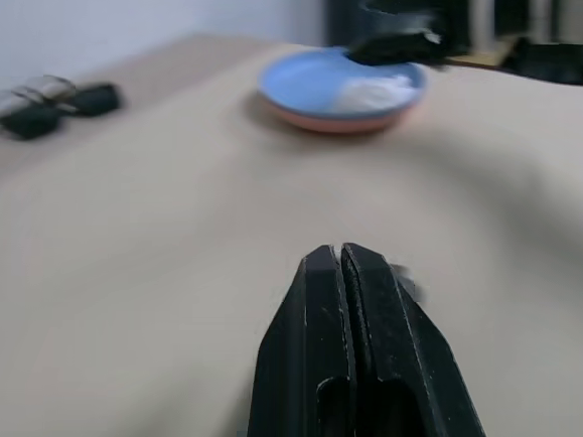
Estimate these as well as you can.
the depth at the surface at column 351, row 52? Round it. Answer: Close to 35 cm.
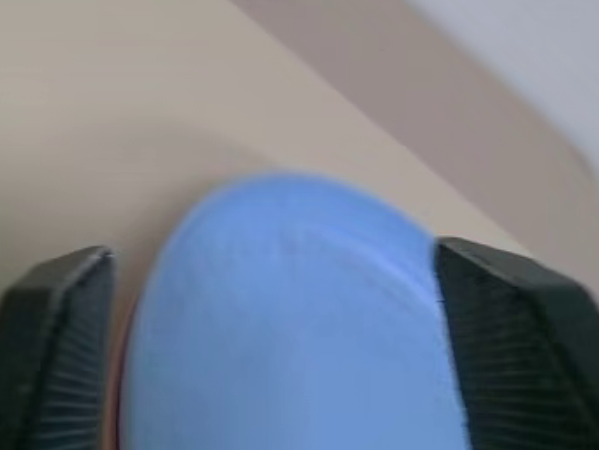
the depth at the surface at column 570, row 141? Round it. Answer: Close to 63 cm.
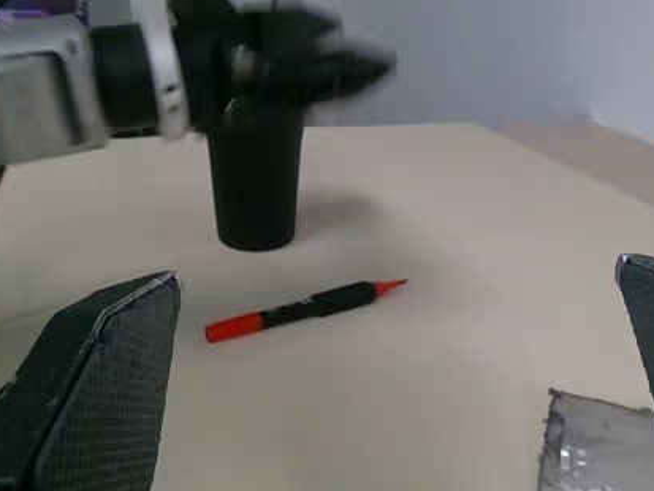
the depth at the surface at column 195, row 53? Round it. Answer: Close to 29 cm.
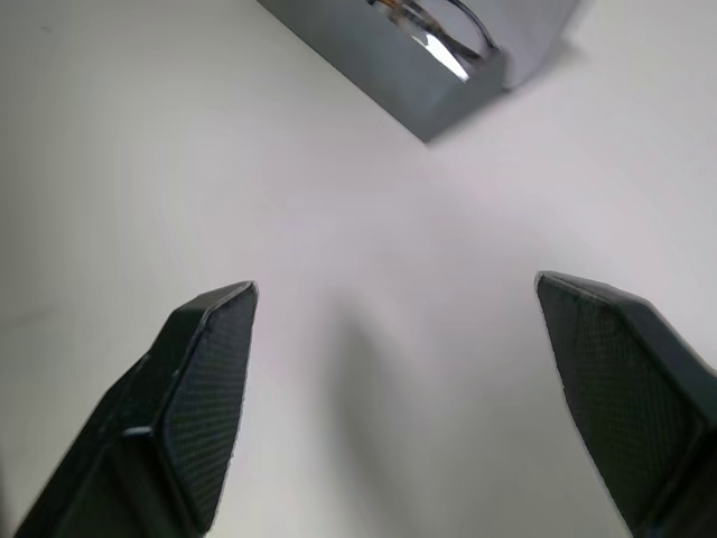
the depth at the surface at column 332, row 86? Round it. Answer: Close to 22 cm.
